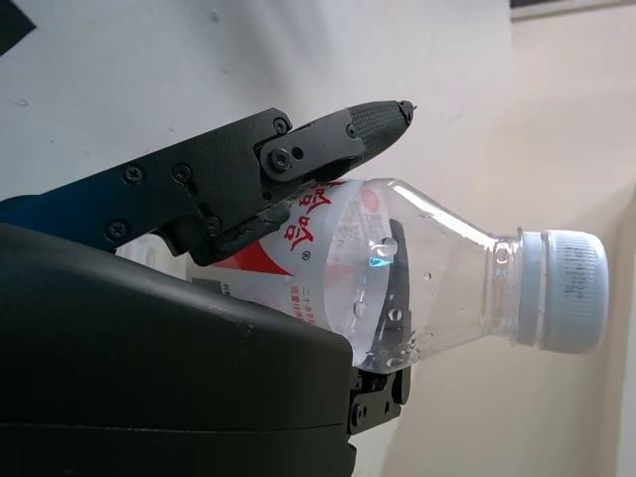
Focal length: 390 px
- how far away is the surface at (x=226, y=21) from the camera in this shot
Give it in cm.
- 21.6 cm.
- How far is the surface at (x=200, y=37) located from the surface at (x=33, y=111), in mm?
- It comes to 93 mm.
